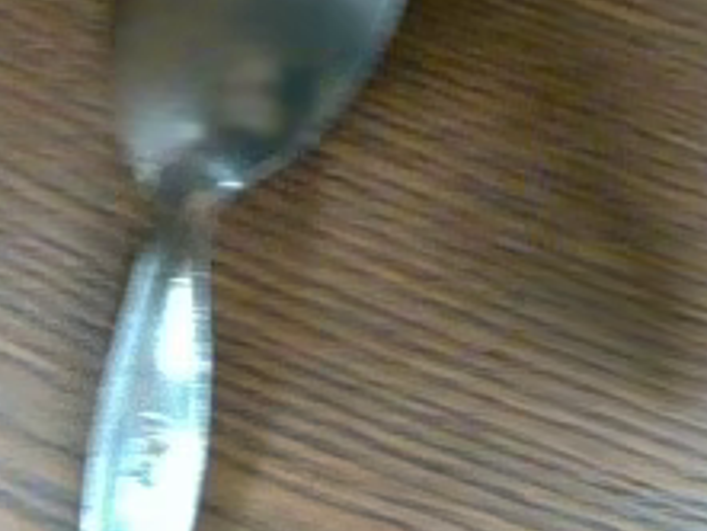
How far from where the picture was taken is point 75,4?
11.1cm

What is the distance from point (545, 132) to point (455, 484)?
1.63 inches

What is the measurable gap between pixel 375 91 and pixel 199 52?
20 millimetres

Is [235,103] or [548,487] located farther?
[548,487]

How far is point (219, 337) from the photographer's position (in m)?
0.119

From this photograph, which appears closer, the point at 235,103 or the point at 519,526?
the point at 235,103

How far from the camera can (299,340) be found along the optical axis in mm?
118

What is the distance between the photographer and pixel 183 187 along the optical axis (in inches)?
4.14

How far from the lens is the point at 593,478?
0.118 meters

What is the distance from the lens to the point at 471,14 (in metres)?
0.106

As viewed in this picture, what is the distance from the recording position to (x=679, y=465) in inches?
4.60

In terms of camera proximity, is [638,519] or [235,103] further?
[638,519]

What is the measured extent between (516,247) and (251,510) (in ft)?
0.146

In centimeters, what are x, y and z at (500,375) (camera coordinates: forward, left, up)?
(11.6, -1.6, -1.2)

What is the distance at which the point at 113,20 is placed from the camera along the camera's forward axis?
10.9cm

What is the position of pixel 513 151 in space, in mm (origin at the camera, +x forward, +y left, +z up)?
(110, -17, 12)

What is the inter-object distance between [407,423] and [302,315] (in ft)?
0.057

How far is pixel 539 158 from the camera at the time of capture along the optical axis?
11.0cm

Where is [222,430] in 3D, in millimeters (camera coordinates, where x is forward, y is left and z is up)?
(122, 15, -19)
